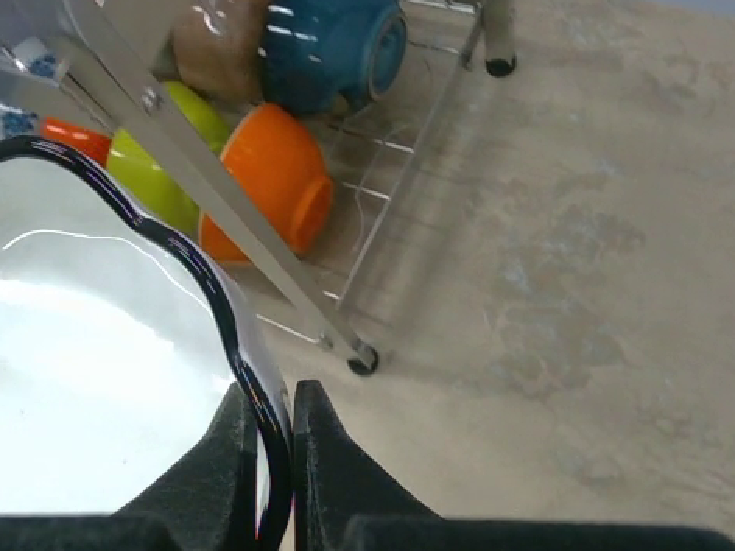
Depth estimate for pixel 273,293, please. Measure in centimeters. About 54.5 cm
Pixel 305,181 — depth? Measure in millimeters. About 443 mm
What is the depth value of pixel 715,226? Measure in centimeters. About 49.4 cm
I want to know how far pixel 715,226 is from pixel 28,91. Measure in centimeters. About 45.1 cm
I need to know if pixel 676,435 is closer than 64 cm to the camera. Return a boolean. True
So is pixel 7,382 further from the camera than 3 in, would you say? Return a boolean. True
